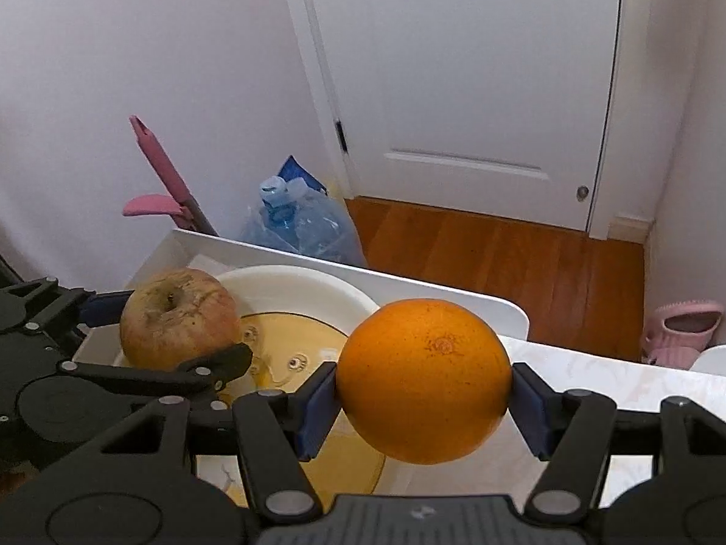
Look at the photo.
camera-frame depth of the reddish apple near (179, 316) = 21 cm.
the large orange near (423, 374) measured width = 5 cm.
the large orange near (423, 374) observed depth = 12 cm.
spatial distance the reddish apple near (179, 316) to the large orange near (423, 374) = 15 cm.
